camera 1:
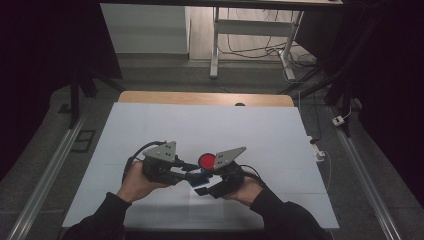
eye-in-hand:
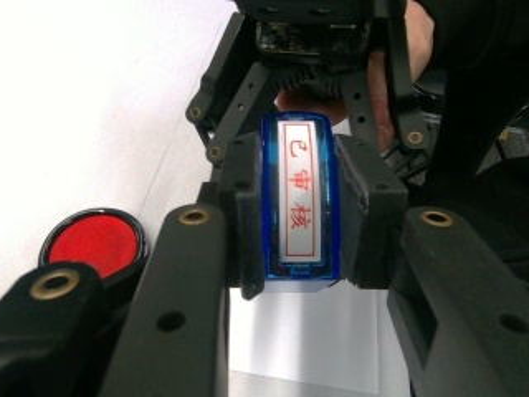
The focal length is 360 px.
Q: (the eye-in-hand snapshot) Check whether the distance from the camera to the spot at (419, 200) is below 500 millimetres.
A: yes
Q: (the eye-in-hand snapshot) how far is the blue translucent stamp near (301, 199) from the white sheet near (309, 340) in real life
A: roughly 153 millimetres
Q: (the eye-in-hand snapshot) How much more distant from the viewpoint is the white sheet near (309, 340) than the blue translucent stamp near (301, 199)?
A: Approximately 122 millimetres.
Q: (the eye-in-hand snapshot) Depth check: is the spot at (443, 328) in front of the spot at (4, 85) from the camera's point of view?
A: yes
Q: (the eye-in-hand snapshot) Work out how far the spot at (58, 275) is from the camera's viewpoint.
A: Close to 65 millimetres.
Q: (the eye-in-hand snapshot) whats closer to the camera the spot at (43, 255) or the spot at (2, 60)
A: Going with the spot at (43, 255).
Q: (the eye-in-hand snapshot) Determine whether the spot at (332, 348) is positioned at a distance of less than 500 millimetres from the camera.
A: yes
